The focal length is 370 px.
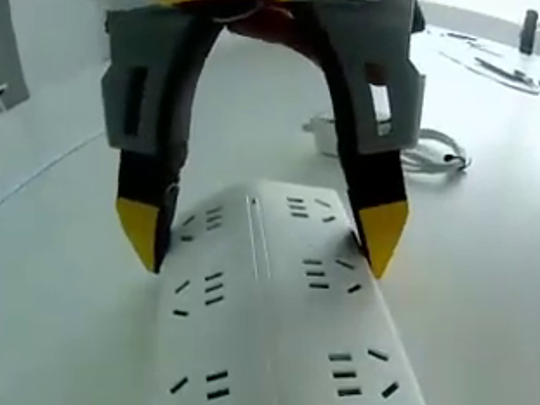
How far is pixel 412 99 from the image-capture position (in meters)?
0.123

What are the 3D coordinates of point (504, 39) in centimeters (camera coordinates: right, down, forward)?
(125.4, -103.2, 164.6)

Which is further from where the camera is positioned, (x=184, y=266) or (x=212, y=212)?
(x=212, y=212)

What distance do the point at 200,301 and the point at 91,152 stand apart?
0.294 metres

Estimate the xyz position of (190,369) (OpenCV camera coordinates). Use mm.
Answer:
(-27, 53, 110)

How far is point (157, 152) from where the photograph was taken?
0.141 meters

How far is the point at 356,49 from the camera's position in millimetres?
116

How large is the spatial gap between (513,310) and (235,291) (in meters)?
0.138

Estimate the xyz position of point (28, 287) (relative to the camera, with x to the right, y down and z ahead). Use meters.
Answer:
(-0.156, 0.043, 0.194)

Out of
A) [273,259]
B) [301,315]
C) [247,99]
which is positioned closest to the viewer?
[301,315]

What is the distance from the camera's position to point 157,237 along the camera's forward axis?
0.530 feet

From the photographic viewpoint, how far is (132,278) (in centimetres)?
19.0

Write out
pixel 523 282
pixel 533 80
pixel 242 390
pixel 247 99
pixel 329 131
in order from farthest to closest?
pixel 533 80
pixel 247 99
pixel 329 131
pixel 523 282
pixel 242 390

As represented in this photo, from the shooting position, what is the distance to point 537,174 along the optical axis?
272 millimetres

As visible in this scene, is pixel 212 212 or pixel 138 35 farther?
pixel 212 212

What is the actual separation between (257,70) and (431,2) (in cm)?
182.7

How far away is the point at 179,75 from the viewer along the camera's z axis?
12.7 centimetres

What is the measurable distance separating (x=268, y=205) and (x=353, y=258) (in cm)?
4.8

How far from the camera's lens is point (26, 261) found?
0.217 meters

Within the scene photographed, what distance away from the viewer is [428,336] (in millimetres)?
144

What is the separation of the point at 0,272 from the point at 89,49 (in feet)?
9.200

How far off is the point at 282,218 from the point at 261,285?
0.146 ft
